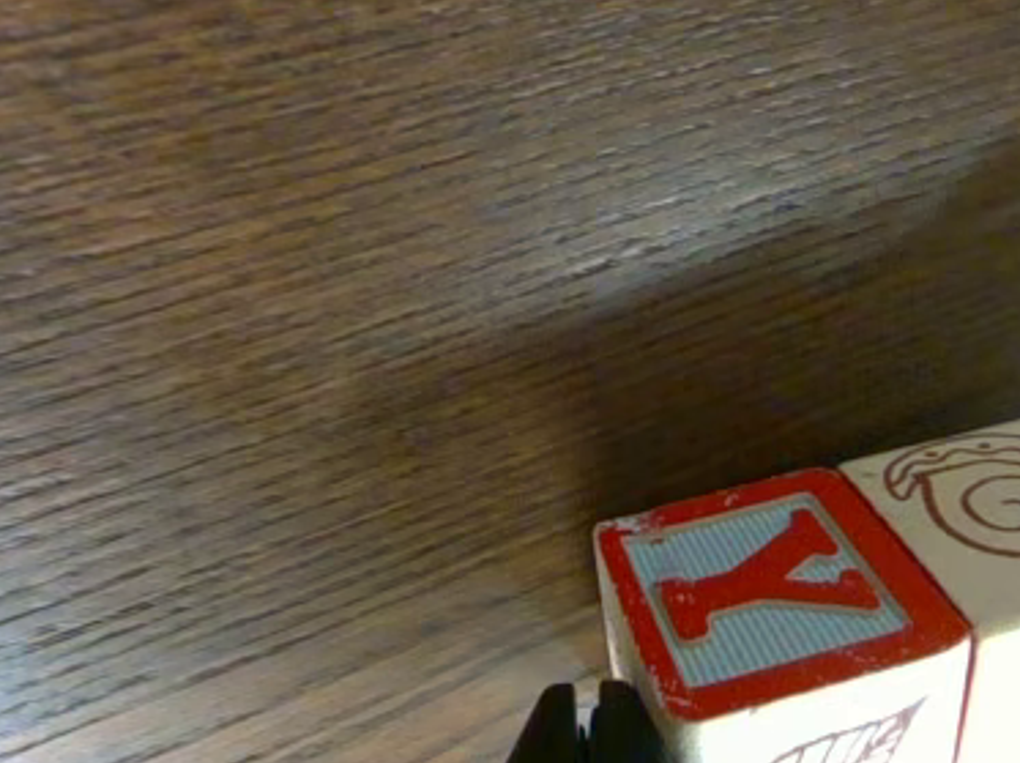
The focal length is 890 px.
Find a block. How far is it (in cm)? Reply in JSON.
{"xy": [788, 630], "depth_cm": 8.6}
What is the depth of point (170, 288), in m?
0.074
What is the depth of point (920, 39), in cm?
8.9
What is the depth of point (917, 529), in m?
0.096
